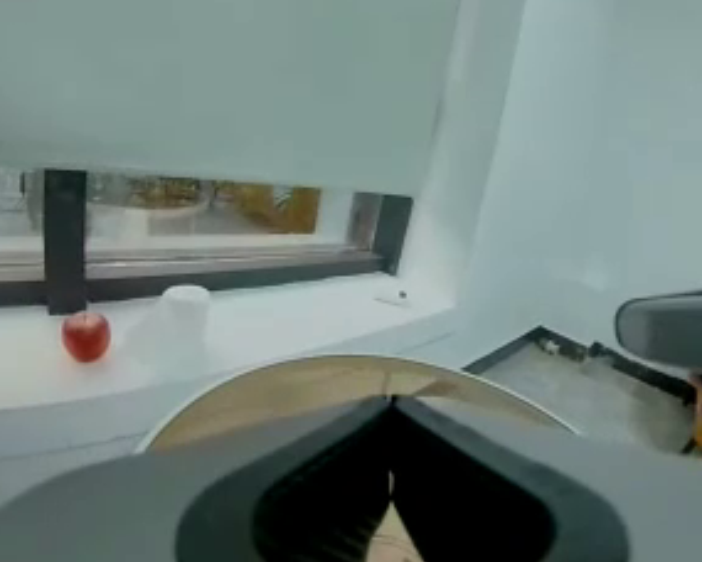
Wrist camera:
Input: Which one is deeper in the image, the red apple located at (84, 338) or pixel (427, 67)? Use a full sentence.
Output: Looking at pixel (427, 67) and the red apple located at (84, 338), the one further back is pixel (427, 67).
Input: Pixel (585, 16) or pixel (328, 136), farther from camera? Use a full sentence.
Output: Measured from the camera, the farther of pixel (585, 16) and pixel (328, 136) is pixel (585, 16).
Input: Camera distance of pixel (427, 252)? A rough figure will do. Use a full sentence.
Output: The range from the camera to pixel (427, 252) is 109 centimetres.
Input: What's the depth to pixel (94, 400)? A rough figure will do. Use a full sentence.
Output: The camera sees pixel (94, 400) at a depth of 48 centimetres.
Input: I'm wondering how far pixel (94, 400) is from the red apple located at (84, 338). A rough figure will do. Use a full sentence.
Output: The real-world distance between the red apple located at (84, 338) and pixel (94, 400) is approximately 10 centimetres.
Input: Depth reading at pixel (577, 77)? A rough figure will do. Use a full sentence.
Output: The distance between the lens and pixel (577, 77) is 111 centimetres.
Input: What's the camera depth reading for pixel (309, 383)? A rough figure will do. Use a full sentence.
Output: Measured from the camera, pixel (309, 383) is 59 centimetres away.
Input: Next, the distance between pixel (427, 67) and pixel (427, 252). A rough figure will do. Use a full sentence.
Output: distance from pixel (427, 67) to pixel (427, 252) is roughly 53 centimetres
